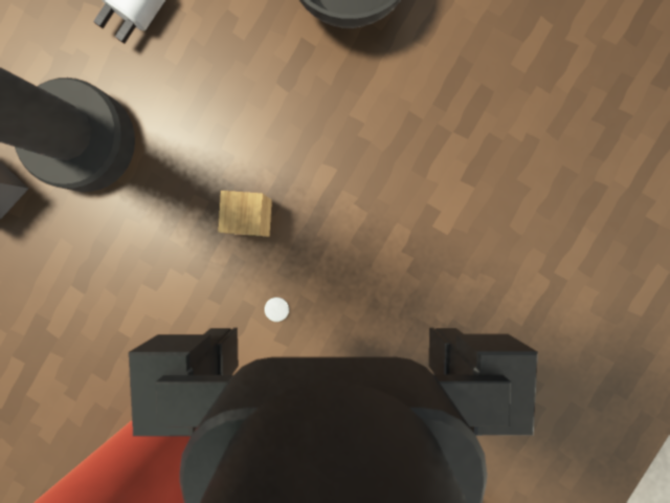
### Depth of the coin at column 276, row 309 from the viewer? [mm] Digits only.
261

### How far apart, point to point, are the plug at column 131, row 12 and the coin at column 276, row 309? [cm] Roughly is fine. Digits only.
27

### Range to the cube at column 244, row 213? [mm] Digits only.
230

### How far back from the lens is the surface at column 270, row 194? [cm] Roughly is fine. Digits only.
26

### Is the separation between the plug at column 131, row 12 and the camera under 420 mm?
yes

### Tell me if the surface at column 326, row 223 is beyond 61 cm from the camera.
no

